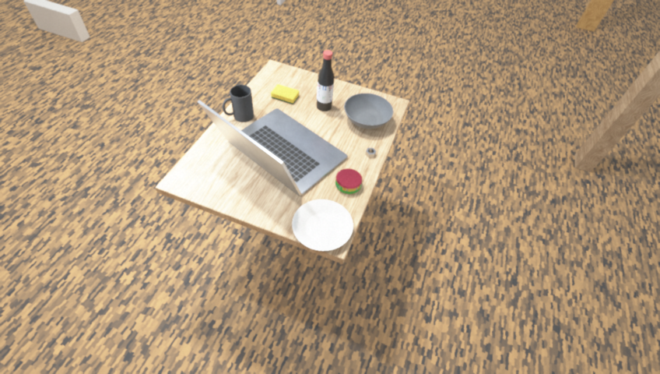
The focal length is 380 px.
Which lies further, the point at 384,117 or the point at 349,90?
the point at 349,90

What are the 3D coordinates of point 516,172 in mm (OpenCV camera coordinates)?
(1072, -83, 2204)

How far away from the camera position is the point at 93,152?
2.082 m

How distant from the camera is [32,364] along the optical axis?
1418 mm

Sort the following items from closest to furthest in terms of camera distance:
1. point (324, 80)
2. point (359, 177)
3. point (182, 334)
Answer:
point (359, 177)
point (324, 80)
point (182, 334)

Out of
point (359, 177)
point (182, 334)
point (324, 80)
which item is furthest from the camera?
point (182, 334)

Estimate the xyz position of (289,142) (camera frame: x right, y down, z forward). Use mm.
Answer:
(-139, -155, 1329)

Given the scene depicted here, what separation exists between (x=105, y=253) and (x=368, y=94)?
1.346m

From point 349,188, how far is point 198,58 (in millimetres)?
2009

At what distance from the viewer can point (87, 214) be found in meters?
1.834

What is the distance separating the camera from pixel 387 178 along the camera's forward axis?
2.107 metres

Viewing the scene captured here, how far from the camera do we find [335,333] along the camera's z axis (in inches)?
61.50

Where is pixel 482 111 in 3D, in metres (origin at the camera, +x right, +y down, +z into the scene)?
(1.010, -0.496, 2.532)

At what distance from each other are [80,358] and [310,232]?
1.069 metres

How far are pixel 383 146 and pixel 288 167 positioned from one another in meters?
0.354

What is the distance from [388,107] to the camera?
143.3 centimetres

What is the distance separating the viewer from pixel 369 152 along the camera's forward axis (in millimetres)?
1341

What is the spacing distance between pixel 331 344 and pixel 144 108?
1.771 meters

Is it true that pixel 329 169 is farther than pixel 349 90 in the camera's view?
No

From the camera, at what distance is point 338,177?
3.981 feet

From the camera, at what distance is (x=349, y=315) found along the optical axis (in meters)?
1.613

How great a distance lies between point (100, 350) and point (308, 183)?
1057mm

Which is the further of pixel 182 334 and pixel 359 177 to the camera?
pixel 182 334
